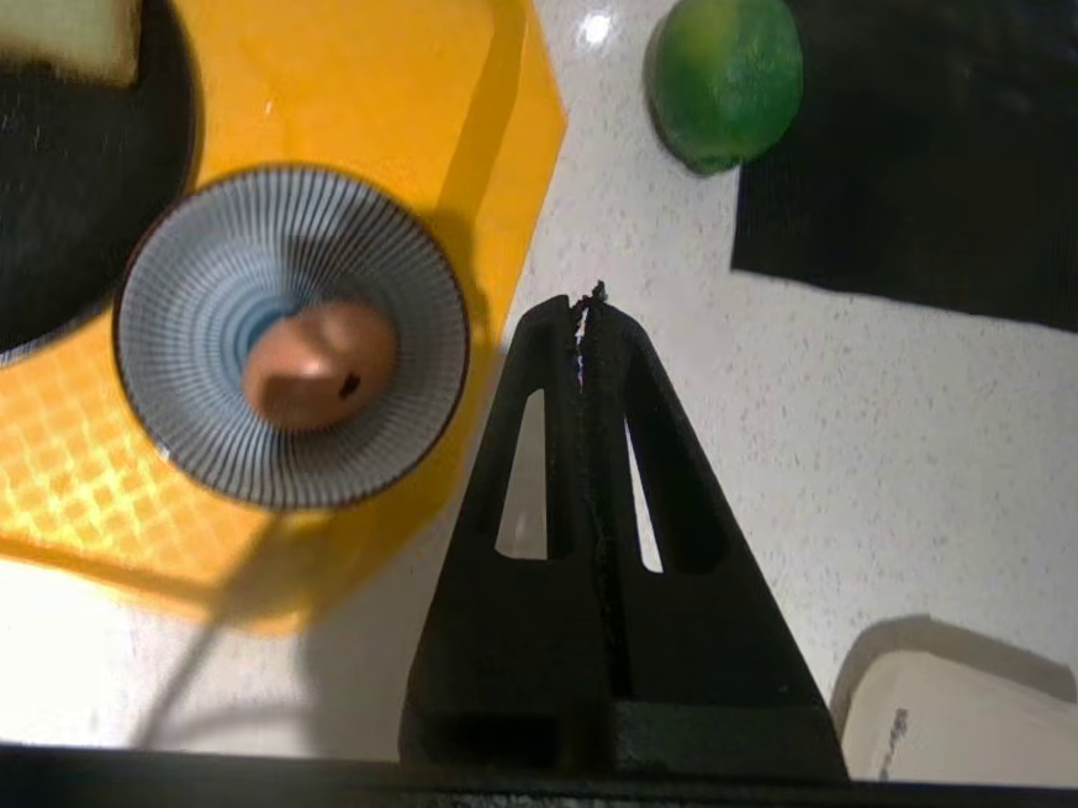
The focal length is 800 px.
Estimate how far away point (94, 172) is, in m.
0.29
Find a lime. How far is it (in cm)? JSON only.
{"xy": [727, 72], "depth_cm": 33.8}
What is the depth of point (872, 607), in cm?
41.7
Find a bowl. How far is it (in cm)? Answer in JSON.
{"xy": [200, 230], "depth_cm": 26.9}
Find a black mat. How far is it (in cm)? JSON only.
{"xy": [941, 105], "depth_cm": 44.7}
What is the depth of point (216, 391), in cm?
29.2
